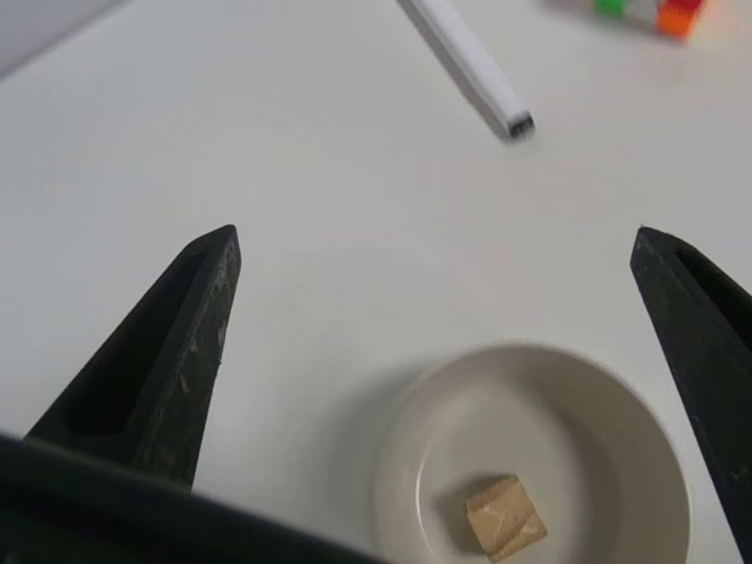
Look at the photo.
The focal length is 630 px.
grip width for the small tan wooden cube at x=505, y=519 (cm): 2.4
